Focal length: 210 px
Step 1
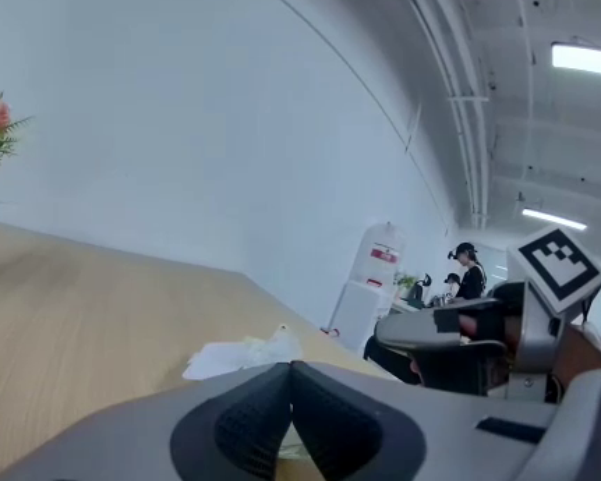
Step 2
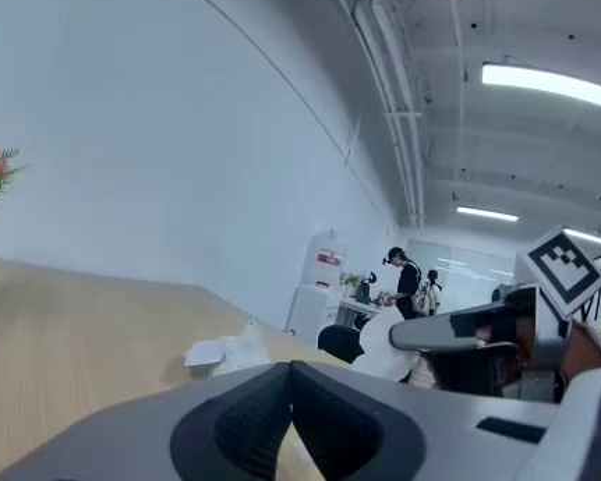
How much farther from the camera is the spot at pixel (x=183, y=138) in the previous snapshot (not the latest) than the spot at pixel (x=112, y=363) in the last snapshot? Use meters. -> 0.45 m
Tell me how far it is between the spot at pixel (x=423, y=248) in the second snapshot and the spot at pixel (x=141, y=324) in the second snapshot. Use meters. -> ~5.06 m
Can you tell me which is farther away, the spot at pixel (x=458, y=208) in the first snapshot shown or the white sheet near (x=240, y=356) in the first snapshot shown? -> The spot at pixel (x=458, y=208) in the first snapshot shown
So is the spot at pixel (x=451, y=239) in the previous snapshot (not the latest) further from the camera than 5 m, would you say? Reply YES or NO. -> NO
